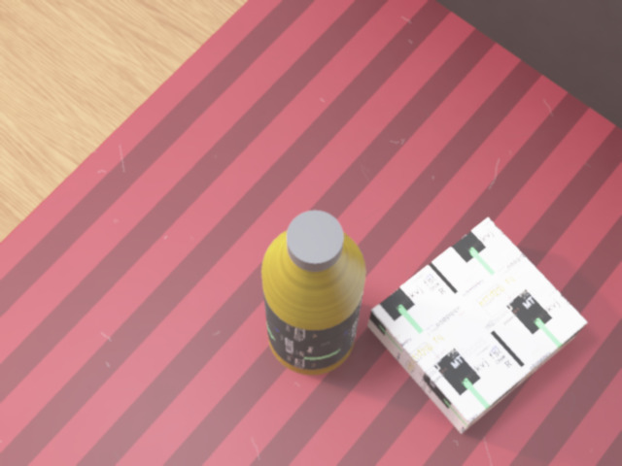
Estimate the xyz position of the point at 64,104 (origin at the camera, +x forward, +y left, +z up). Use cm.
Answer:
(171.2, 39.7, 20.8)

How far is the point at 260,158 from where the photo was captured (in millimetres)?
773

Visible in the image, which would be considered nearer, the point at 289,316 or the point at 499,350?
the point at 289,316

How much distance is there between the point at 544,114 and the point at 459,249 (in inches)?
5.85

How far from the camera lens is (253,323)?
0.727 meters

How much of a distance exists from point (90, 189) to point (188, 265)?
0.092 m

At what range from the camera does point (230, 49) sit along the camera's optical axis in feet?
2.645

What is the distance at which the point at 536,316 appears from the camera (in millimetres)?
691

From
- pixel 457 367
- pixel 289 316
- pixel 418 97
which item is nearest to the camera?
pixel 289 316

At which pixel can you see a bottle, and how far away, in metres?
[313,293], 0.582 metres

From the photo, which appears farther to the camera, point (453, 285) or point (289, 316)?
point (453, 285)

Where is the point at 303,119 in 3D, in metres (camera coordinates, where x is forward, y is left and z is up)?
(0.785, 0.005, 0.084)

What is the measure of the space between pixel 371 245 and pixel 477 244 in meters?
0.079

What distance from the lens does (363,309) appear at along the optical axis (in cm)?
73.1

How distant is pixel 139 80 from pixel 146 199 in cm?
100.8

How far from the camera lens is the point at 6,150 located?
1680mm

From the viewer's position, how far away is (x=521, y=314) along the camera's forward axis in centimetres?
69.2

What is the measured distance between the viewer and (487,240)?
711 millimetres
